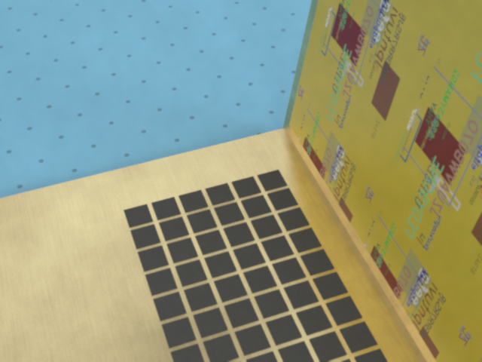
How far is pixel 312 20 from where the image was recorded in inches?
18.34

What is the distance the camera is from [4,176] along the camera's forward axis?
51.5 cm

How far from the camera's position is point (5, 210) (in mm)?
476

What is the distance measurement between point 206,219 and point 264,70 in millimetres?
184

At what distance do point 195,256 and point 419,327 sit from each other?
0.14 meters

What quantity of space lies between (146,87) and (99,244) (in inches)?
6.97

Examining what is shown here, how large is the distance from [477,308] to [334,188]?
146mm

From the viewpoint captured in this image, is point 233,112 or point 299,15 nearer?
point 233,112

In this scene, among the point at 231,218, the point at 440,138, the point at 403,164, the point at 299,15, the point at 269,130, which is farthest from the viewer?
the point at 299,15

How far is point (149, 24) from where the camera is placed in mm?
652

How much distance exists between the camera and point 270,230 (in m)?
0.46

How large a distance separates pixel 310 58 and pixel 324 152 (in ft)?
0.21

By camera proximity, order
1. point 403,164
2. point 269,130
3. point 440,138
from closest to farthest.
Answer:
point 440,138, point 403,164, point 269,130

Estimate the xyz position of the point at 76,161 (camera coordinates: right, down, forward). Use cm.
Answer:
(-12.1, -1.5, 52.6)

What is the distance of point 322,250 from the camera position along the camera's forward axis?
0.45m

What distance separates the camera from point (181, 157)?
1.673 ft

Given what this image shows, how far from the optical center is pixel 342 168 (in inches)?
17.90

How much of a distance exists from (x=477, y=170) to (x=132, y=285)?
21.3cm

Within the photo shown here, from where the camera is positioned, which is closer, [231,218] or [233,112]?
[231,218]

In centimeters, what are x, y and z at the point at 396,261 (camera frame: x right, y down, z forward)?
(8.9, 4.6, 40.9)

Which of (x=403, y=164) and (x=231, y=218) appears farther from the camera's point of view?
(x=231, y=218)

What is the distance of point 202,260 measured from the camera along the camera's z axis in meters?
0.45

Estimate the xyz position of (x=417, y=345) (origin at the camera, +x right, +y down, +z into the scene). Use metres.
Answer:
(0.099, 0.093, 0.401)
